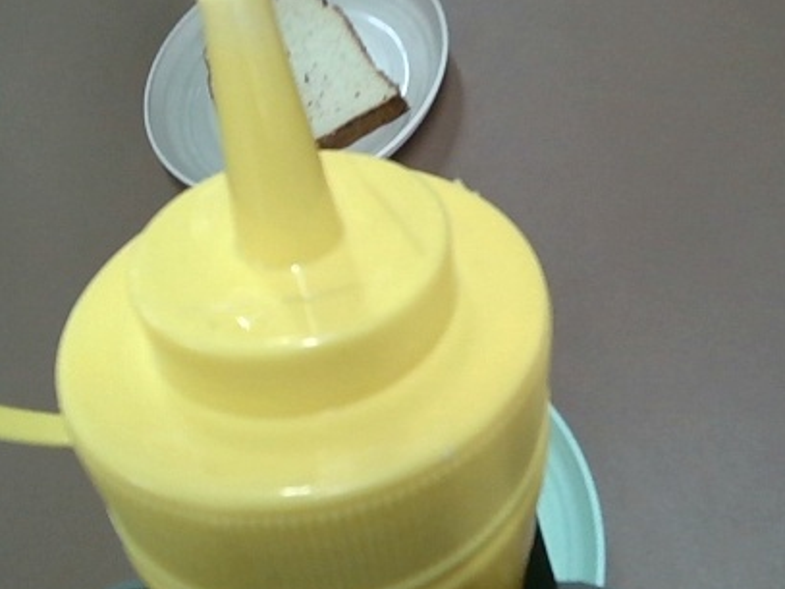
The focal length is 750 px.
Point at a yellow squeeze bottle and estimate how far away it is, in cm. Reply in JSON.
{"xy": [303, 396], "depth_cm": 7.6}
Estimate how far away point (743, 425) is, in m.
0.34
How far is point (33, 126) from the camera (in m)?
0.52
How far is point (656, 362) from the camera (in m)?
0.36
